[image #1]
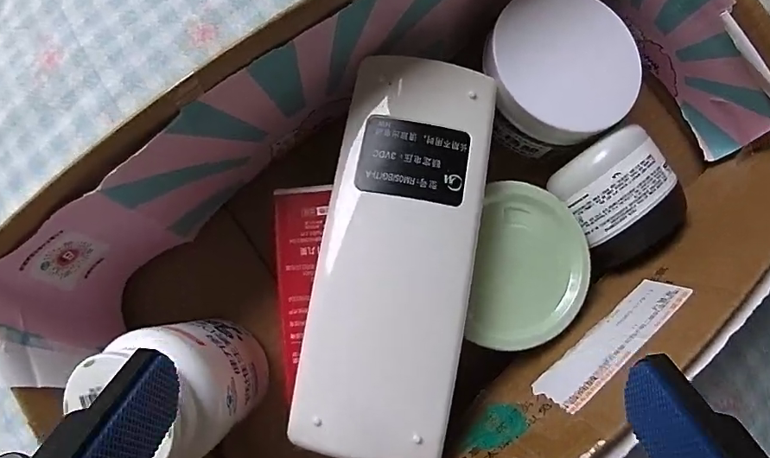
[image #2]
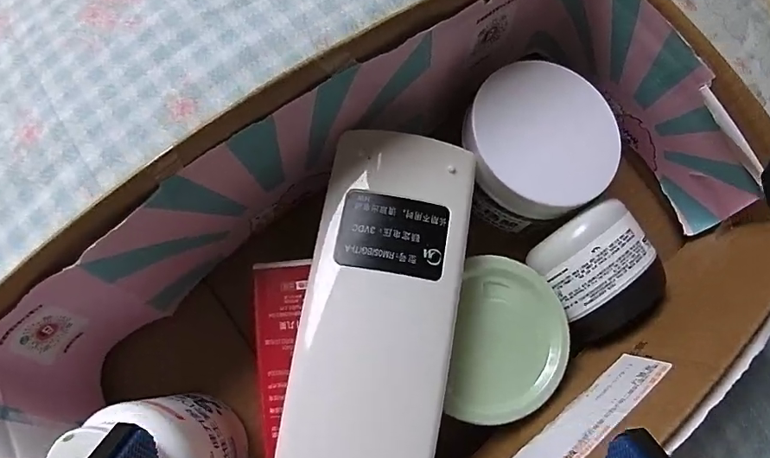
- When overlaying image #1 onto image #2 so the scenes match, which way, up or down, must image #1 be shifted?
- down
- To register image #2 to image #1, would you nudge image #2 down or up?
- up
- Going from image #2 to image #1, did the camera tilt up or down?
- down
